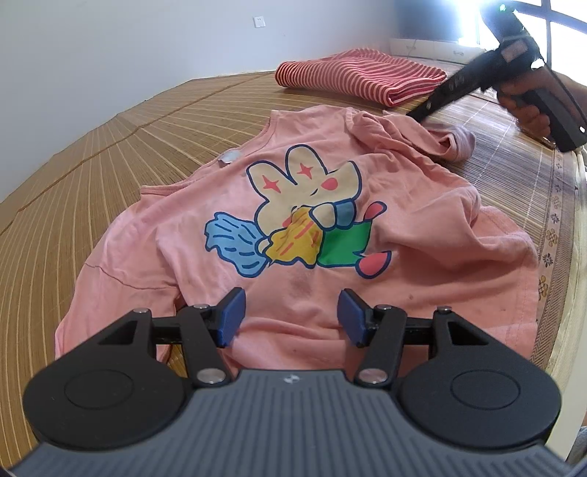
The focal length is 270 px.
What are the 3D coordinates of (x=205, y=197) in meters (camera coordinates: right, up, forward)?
(-0.080, 0.034, 0.238)

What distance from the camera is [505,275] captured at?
13.8 cm

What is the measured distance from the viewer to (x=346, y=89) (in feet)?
1.357

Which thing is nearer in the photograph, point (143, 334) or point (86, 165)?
point (143, 334)

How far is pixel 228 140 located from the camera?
0.387 metres

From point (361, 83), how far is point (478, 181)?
0.831 feet

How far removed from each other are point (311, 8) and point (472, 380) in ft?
8.768

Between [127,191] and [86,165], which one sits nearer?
[127,191]

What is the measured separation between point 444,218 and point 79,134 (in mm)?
1721

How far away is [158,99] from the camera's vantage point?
43.66 inches

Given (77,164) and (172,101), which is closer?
(77,164)

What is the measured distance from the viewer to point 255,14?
1.542 meters

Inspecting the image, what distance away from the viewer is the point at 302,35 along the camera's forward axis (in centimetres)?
187.8

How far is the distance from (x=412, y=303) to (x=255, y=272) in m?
0.098

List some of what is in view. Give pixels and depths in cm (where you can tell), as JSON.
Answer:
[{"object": "collar tag", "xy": [229, 157]}, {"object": "bamboo mat", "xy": [109, 147], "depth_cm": 61.6}, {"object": "bottom hem", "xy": [524, 293]}]

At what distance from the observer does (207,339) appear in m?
0.079

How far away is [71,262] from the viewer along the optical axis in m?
0.243

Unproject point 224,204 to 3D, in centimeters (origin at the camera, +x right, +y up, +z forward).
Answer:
(-5.8, 2.6, 22.5)
